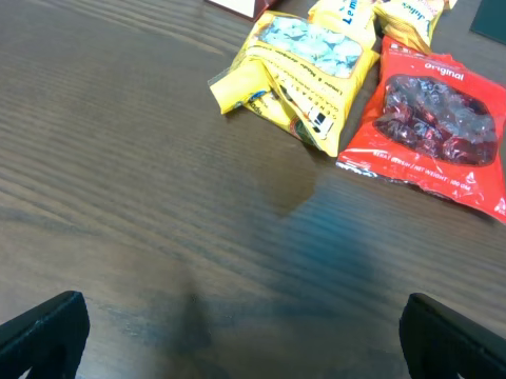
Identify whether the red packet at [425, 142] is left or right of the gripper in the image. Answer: Pretty sure it's right.
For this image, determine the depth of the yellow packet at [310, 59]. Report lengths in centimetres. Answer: About 25.0 cm.
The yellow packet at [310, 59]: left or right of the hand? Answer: Looks like right.
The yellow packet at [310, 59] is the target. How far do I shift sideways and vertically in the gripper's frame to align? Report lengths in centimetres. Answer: It's 5.0 cm right and 4.8 cm up.
